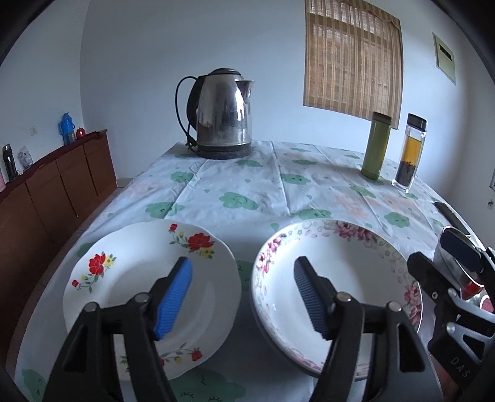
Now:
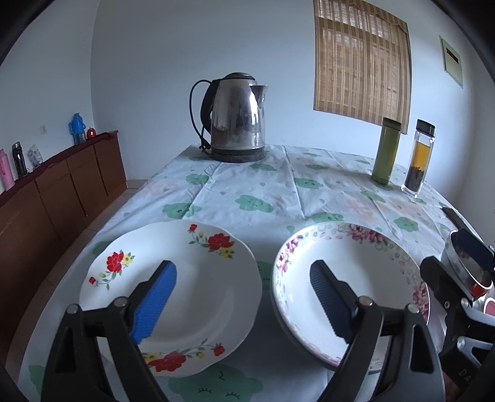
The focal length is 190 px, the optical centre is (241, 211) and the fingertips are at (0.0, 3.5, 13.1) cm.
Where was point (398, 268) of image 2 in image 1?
[388, 266]
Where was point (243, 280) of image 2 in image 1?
[222, 281]
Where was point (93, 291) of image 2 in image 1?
[76, 294]
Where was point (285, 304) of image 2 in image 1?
[266, 307]
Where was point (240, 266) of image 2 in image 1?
[220, 266]
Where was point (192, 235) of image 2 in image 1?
[172, 235]
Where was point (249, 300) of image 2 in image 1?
[228, 303]
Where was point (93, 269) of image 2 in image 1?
[76, 272]
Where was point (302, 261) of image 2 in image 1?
[286, 260]
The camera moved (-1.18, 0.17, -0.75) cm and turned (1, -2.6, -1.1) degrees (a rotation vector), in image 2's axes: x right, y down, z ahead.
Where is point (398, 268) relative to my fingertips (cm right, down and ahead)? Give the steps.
Same point in image 1: (388, 266)
Lens distortion: too large to triangulate
Depth by eye: about 15.9 cm
Right of the camera: about 18.4 cm
Down from the camera: about 6.7 cm
From the fingertips = (right, down, depth) - fingertips = (18.4, 6.7, 15.9) - (0.0, 3.5, 13.1) = (18.4, 3.2, 2.8) cm
Between the fingers? no
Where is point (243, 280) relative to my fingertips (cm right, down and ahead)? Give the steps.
Same point in image 1: (222, 281)
Lens distortion: small
Corrected for the turn = (222, 281) rotated by (-1, 2.6, 1.1) degrees = (229, 284)
Disparity in x = 229 - 243 = -14 px
Pixels from centre = 229 - 241 = -12 px
Depth = (focal length * move right - pixels from centre * move ahead) / disparity = (190 * (-1.18) - (-12) * (-0.75)) / (-14) = (-224.2 - 9) / (-14) = -233.2 / (-14) = 16.7 cm
Right of the camera: about 0.1 cm
Down from the camera: about 6.3 cm
From the fingertips = (right, down, depth) - fingertips = (0.1, 6.3, 16.7) - (0.0, 3.5, 13.1) = (0.1, 2.8, 3.6) cm
Between the fingers? no
